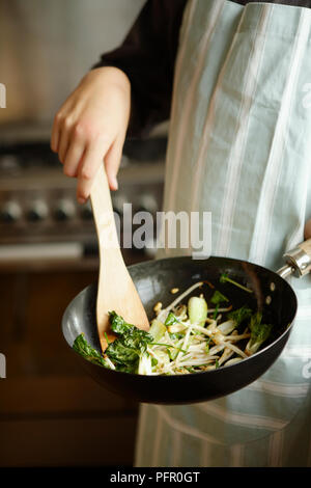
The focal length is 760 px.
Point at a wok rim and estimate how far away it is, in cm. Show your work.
Pixel: (191, 374)
Endpoints: (66, 343), (297, 309)
Span in pixels = √((297 − 66)² + (343 − 309)²) = 233 px
True span ≈ 25.4 cm
Depth = focal length × true span ÷ span in pixels = 760 × 25.4 ÷ 233 = 82.8 cm
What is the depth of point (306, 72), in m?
0.993
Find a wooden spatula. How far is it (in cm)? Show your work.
Pixel: (113, 267)
Endpoints: (101, 165), (113, 337)
Span in pixels = √((113 − 101)² + (337 − 165)²) = 172 px
True span ≈ 22.8 cm
Depth = focal length × true span ÷ span in pixels = 760 × 22.8 ÷ 172 = 100.7 cm
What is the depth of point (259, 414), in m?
1.088
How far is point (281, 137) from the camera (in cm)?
101.0
